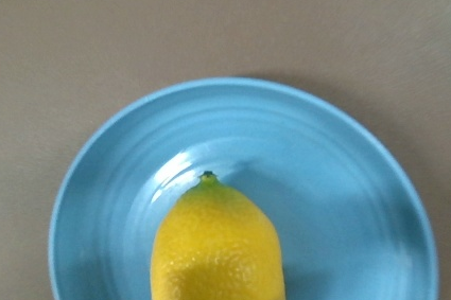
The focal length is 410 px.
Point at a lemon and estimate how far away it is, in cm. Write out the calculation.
Location: (218, 292)
Endpoints: (151, 271), (281, 271)
Span in the image = 281 - 151 = 130 px
True span ≈ 5.7 cm
Distance = focal length * true span / span in the image = 410 * 5.7 / 130 = 18.0 cm
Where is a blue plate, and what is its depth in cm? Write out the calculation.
Location: (343, 207)
Endpoints: (50, 246), (433, 246)
Span in the image = 433 - 50 = 383 px
True span ≈ 19.7 cm
Distance = focal length * true span / span in the image = 410 * 19.7 / 383 = 21.1 cm
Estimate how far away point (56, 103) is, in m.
0.233
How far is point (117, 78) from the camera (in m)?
0.225
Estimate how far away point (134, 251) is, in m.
0.231
